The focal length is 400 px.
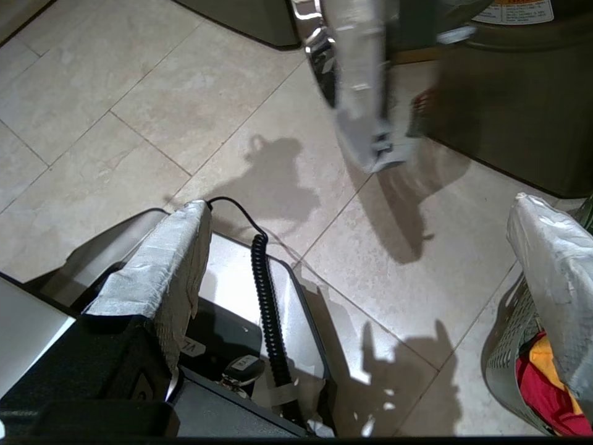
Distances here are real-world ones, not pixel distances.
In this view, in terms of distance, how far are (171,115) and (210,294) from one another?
25.43 inches

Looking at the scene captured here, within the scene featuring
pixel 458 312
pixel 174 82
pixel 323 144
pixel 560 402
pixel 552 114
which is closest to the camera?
pixel 560 402

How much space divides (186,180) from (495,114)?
68.7cm

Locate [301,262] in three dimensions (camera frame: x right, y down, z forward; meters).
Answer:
(0.012, 0.084, 0.837)

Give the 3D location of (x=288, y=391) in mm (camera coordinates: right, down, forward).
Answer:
(-10, 210, 493)

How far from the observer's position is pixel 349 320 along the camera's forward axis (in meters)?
0.77

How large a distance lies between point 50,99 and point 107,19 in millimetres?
307

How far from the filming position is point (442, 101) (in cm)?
72.6

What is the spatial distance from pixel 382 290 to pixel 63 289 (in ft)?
1.81

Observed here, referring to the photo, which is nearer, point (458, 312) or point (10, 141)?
point (458, 312)

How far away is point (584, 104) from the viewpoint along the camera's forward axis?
1.738 feet

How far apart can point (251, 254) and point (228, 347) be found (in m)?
0.13

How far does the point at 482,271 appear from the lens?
748mm

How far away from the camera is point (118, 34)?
121.1 centimetres

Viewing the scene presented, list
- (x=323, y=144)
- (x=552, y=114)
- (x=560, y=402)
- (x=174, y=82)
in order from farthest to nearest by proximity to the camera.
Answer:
1. (x=174, y=82)
2. (x=323, y=144)
3. (x=552, y=114)
4. (x=560, y=402)

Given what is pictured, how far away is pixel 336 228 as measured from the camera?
0.84 metres

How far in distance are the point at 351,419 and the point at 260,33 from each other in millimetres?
925

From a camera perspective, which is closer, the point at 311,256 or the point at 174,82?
the point at 311,256

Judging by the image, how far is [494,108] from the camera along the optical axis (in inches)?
25.63

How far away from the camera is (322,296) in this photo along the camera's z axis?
801 mm

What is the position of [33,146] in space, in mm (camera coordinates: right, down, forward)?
(-705, -204, 1117)

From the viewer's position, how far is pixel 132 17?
4.032 feet
